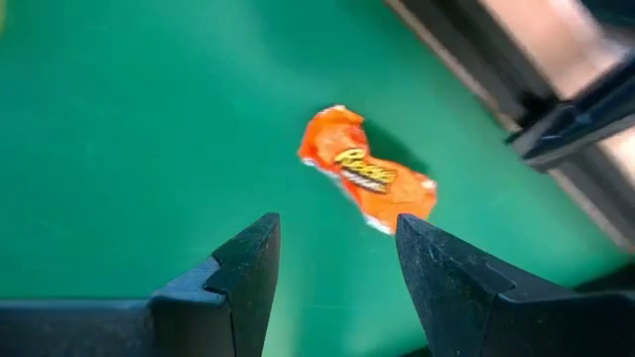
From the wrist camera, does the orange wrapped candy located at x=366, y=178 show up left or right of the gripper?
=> The orange wrapped candy located at x=366, y=178? right.
